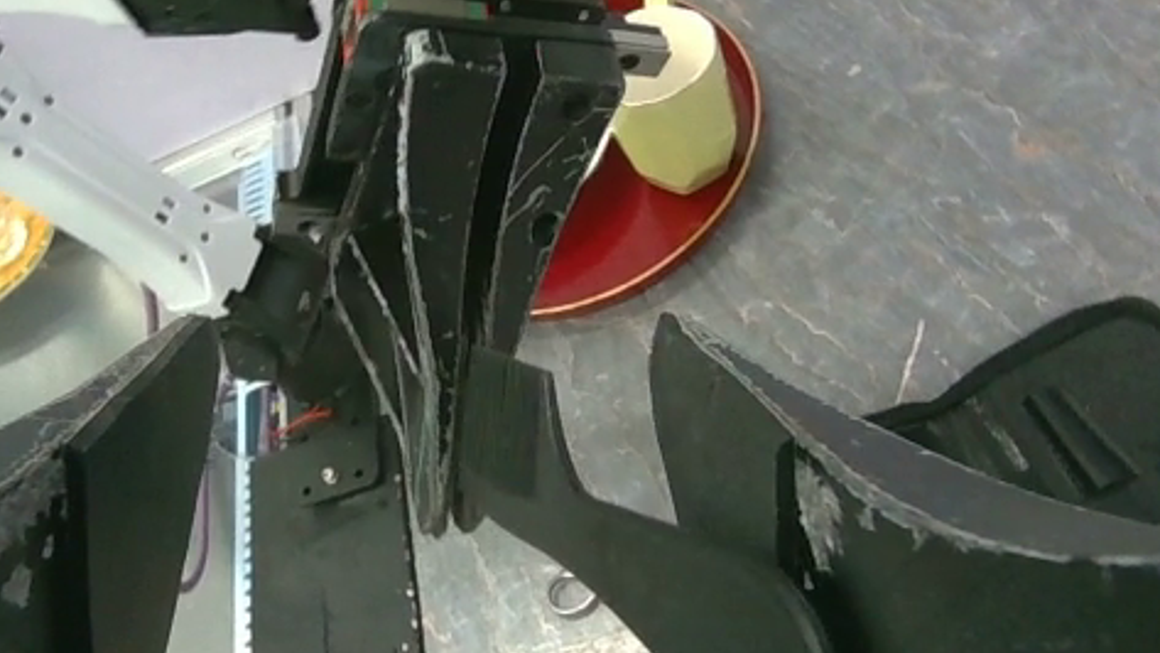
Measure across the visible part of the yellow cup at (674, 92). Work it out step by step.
Physical span ≈ 12.2 cm
Opposite edges: (674, 6), (674, 190)
Apparent span = 190 - 6 = 184 px
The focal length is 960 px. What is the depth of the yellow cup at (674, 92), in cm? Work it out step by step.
Distance from the camera = focal length · physical span / apparent span = 960 · 12.2 / 184 = 63.7 cm
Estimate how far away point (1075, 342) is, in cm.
48.3
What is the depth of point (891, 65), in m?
0.658
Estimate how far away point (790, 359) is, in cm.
56.9
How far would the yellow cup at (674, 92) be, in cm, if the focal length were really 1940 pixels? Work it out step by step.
Distance from the camera = focal length · physical span / apparent span = 1940 · 12.2 / 184 = 128.6 cm
